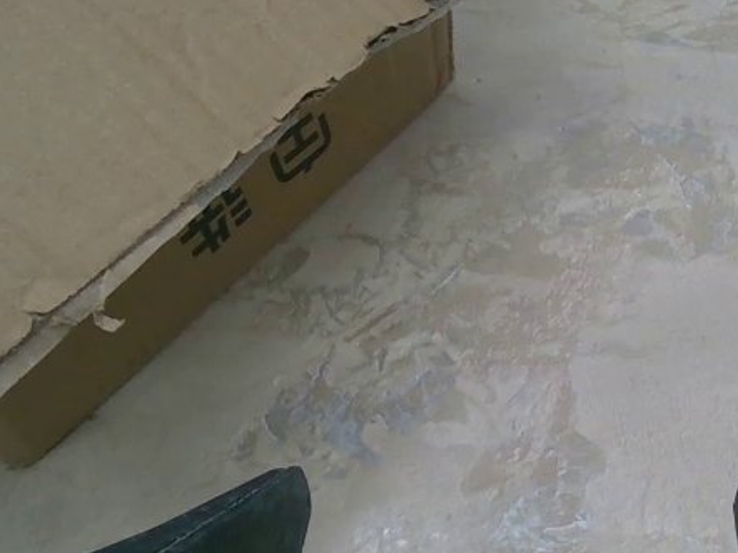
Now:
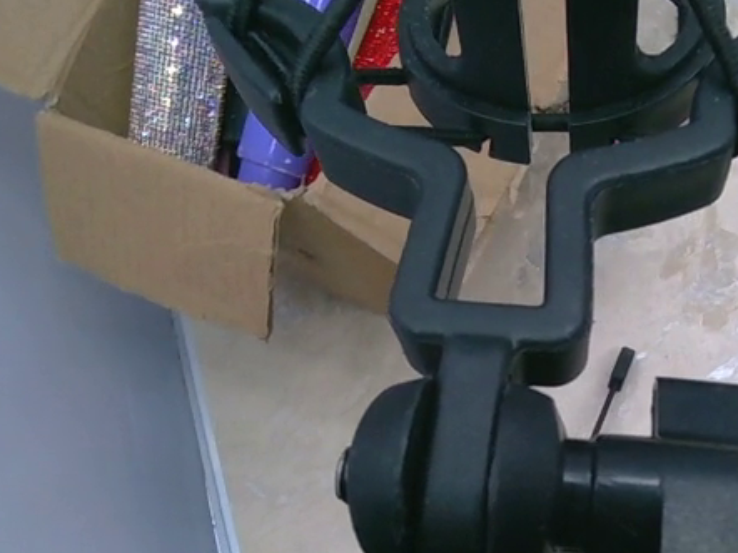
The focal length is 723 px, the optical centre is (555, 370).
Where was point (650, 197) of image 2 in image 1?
moved
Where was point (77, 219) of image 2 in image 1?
out of view
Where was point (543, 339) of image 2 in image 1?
moved
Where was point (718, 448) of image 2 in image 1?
out of view
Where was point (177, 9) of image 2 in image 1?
out of view
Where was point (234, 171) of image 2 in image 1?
out of view
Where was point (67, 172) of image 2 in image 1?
out of view
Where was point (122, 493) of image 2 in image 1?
out of view
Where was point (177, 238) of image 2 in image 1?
out of view
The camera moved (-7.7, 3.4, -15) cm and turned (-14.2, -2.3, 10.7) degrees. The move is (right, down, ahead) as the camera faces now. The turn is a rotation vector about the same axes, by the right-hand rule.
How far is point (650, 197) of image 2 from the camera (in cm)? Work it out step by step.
Match in image 1: it moved, so can't triangulate
Depth by eye ≈ 10.2 cm
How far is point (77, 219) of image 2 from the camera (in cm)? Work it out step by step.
Match in image 1: out of view, so can't triangulate
Depth by eye ≈ 30.8 cm
